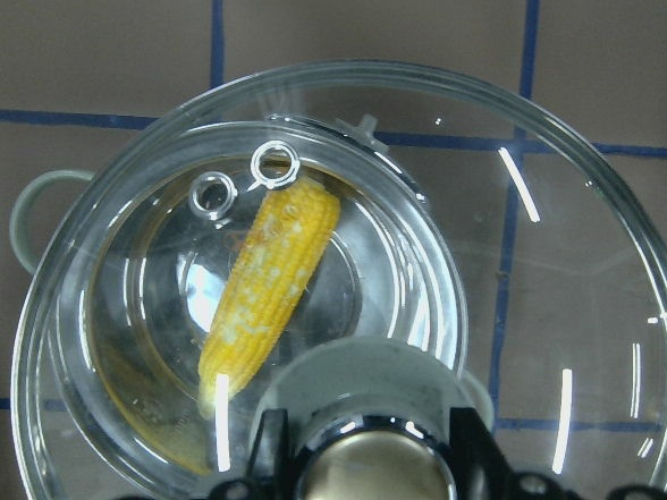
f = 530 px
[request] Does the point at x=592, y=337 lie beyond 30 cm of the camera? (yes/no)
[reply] Yes.
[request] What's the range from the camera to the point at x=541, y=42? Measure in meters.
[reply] 0.41 m.
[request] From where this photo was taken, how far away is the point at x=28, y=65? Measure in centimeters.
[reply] 40 cm.
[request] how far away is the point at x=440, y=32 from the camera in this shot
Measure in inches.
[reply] 16 in.
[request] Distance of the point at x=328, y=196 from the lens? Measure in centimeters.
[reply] 31 cm.
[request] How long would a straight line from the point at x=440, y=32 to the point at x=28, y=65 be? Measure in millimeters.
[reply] 319 mm.
